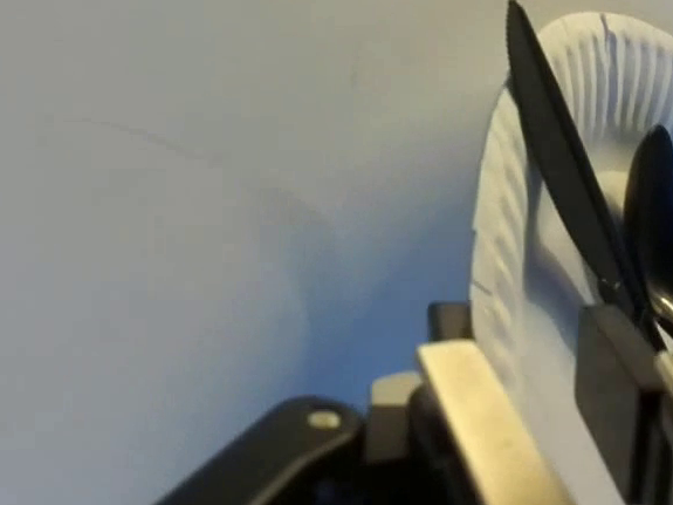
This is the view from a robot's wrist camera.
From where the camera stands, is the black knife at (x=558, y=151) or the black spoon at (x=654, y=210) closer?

The black knife.

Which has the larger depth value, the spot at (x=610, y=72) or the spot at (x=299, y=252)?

The spot at (x=610, y=72).

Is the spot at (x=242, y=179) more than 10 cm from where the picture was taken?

Yes.

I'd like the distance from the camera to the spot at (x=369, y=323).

About 19.8 cm.

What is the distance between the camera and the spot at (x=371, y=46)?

About 20.5 cm.

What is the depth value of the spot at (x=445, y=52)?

About 22.1 cm.

